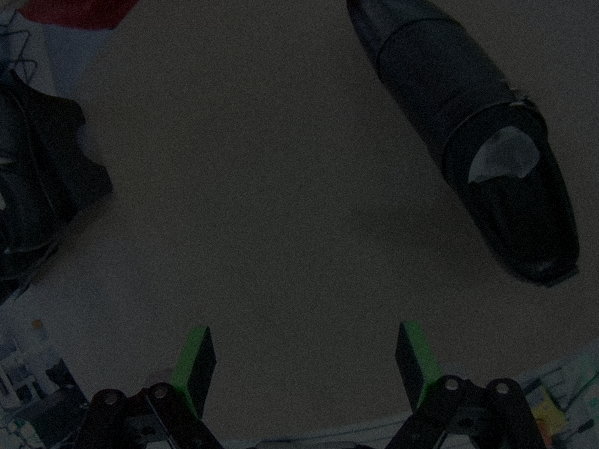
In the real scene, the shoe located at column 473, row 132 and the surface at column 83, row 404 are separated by 121 inches, point to point.
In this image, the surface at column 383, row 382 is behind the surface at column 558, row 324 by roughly 3 inches.
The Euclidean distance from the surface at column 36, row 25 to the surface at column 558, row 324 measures 129 inches.
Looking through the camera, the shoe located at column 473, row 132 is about 7 inches away.
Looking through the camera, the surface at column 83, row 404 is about 83 inches away.
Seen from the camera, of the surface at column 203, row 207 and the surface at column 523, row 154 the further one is the surface at column 203, row 207.
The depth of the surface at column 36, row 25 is 71 inches.
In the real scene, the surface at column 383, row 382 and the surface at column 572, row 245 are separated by 9 inches, point to point.
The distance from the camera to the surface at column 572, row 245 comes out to 7 inches.
